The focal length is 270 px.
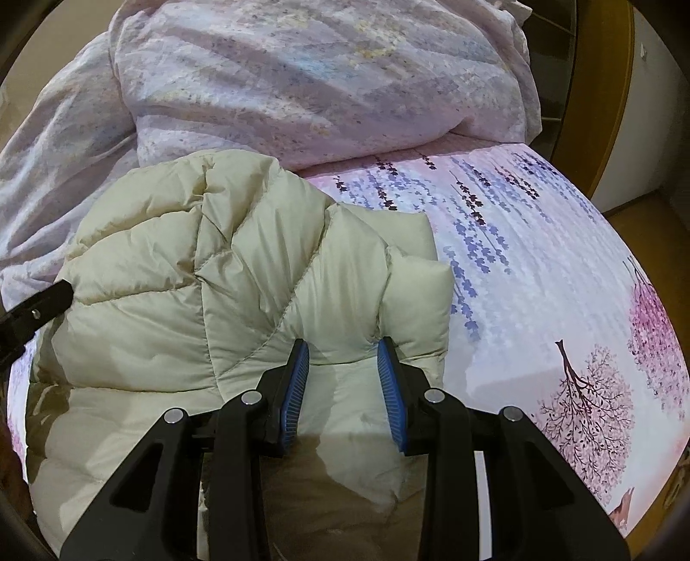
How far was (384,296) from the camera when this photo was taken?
11.4cm

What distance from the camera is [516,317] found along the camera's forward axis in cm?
17.3

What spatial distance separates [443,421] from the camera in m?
0.063

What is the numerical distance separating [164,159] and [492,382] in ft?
1.282

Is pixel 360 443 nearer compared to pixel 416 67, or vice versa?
pixel 360 443

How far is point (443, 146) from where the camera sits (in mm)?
320

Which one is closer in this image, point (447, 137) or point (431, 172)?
point (431, 172)

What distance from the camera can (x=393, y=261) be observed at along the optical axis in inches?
4.55

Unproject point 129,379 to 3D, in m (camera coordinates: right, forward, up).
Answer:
(-0.098, 0.085, -0.046)

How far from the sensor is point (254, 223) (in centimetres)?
11.5

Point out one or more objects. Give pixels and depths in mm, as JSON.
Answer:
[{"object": "bed sheet", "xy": [539, 268], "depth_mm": 194}]

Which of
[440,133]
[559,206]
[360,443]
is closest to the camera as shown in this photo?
[360,443]

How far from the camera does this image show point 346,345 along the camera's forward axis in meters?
0.117

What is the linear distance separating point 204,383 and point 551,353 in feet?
0.740

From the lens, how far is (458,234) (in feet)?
0.740

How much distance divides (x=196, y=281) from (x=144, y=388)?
58 mm

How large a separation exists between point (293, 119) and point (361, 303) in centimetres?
22.4

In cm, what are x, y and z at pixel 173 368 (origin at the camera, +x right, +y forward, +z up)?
(-7.5, 9.5, -3.9)
